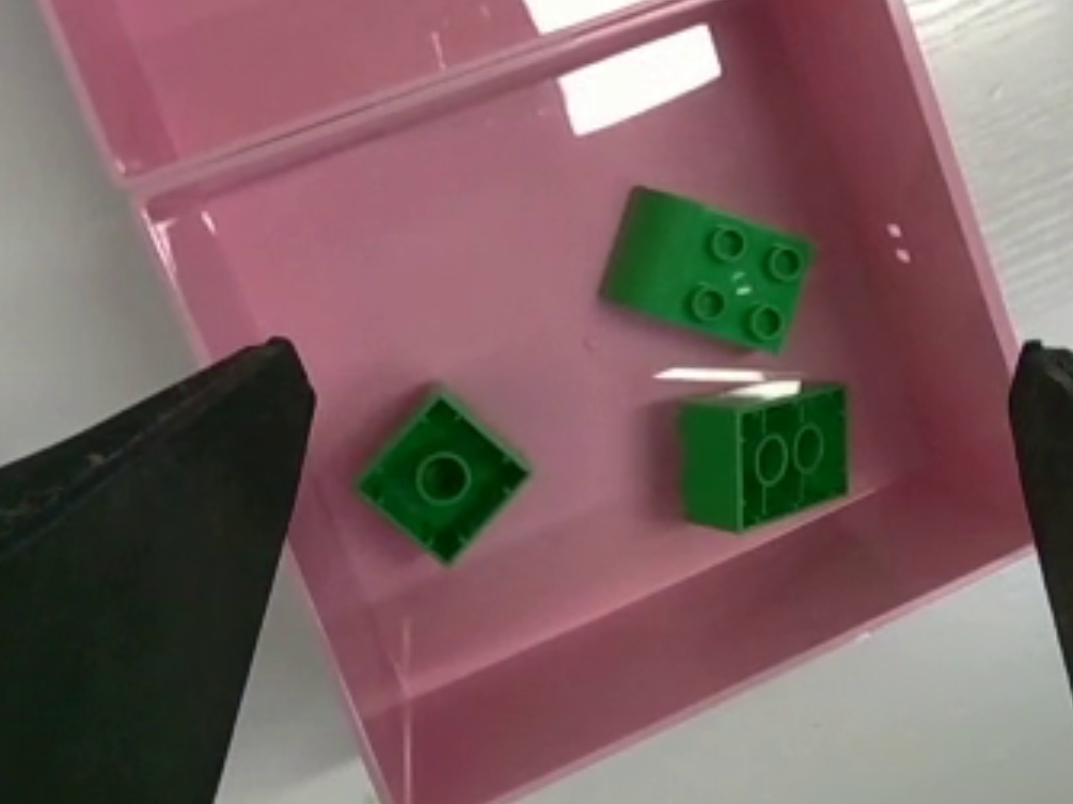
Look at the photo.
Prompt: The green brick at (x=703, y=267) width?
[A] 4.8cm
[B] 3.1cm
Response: B

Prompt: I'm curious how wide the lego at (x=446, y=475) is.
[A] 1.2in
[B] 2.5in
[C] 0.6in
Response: A

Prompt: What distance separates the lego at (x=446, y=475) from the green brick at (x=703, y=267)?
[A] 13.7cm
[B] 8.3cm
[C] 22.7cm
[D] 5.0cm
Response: B

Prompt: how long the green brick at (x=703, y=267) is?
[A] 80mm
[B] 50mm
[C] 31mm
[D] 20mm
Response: B

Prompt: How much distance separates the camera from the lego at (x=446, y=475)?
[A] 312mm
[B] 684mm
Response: A

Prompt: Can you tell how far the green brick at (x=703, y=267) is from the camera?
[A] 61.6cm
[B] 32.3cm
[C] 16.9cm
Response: B

